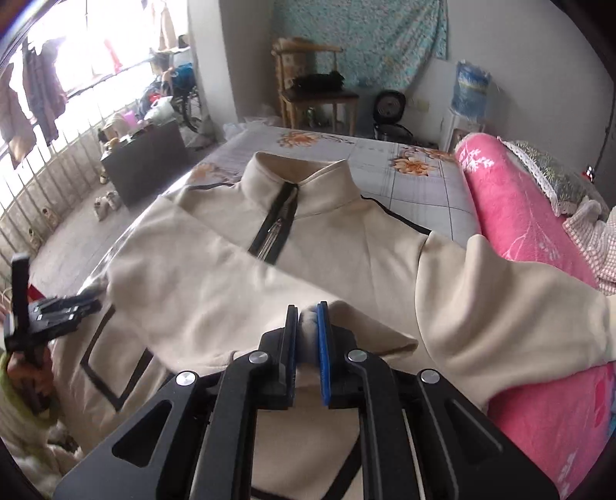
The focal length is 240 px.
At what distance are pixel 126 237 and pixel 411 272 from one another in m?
0.47

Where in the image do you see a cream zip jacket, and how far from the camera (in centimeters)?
[331,250], 29.8 centimeters

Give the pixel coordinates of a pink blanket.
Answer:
[523,215]

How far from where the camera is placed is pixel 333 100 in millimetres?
1101

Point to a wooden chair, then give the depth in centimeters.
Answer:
(321,97), 108.2 centimeters

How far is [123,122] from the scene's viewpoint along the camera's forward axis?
42.68 inches

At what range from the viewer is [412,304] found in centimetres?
23.5

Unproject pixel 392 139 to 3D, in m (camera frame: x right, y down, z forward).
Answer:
(0.588, -0.781, 1.401)

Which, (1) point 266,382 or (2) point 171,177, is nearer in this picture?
(1) point 266,382

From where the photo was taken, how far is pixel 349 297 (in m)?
0.25

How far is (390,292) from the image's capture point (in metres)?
0.25

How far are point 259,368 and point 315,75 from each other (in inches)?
59.46

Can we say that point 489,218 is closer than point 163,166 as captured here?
Yes

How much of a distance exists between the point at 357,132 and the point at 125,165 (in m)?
1.61

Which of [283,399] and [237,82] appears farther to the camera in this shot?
[237,82]

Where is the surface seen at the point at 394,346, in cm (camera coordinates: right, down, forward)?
(6.2, 6.4, 14.8)

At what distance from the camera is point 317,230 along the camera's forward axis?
0.32 meters

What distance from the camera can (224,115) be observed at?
149.7cm

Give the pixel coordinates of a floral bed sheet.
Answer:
(404, 181)

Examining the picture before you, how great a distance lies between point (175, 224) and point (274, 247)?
0.17 meters

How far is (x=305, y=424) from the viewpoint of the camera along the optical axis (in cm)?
16.8
